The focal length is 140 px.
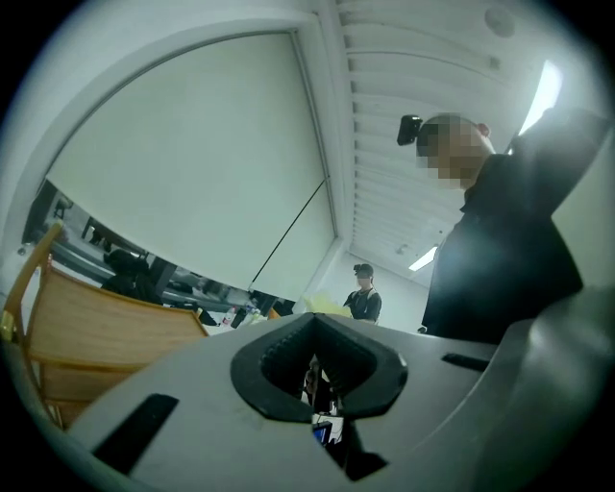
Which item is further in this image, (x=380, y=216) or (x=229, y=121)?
(x=380, y=216)

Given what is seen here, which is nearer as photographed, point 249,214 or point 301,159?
point 249,214

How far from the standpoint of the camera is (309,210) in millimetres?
1976

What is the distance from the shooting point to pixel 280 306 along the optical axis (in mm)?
2477

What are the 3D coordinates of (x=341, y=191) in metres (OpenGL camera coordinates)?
(0.443, 0.786, -2.048)

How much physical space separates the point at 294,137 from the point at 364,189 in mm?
1399

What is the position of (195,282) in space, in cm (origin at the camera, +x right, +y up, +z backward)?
(-129.6, -42.9, -133.8)

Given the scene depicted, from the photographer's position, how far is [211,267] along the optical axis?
0.958 meters

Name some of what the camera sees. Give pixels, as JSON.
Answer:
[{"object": "wooden shelf", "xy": [96, 322]}, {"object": "person", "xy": [363, 298]}]

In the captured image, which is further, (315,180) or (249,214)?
(315,180)

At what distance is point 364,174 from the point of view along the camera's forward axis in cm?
192.9

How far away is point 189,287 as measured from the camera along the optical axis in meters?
1.256

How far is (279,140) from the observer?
1.070 metres

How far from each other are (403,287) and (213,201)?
13.997 ft

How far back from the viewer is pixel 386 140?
1.372 metres

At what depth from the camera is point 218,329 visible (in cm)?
101.0

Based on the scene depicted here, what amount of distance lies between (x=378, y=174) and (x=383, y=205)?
0.569 m

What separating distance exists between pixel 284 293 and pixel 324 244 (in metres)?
1.283
